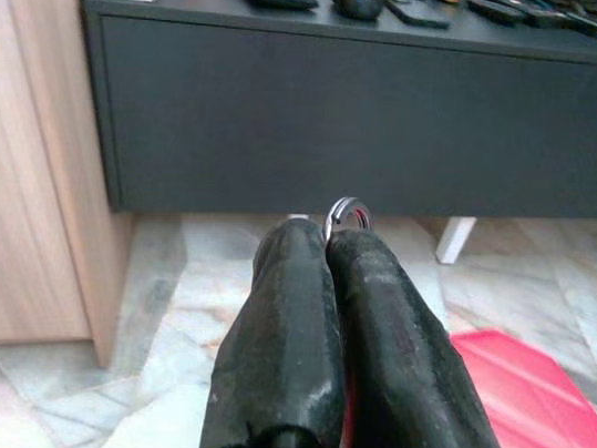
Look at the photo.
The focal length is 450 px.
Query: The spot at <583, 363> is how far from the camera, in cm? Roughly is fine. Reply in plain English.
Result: It's 93 cm away.
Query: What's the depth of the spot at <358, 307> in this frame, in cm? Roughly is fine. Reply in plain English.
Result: Roughly 7 cm.
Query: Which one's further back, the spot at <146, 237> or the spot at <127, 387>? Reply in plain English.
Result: The more distant is the spot at <146, 237>.
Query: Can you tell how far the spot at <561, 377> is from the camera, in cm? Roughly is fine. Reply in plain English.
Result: Close to 36 cm.
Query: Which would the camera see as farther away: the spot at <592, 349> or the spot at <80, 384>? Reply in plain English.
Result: The spot at <592, 349>, by depth.
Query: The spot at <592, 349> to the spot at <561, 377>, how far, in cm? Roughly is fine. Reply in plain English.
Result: approx 75 cm
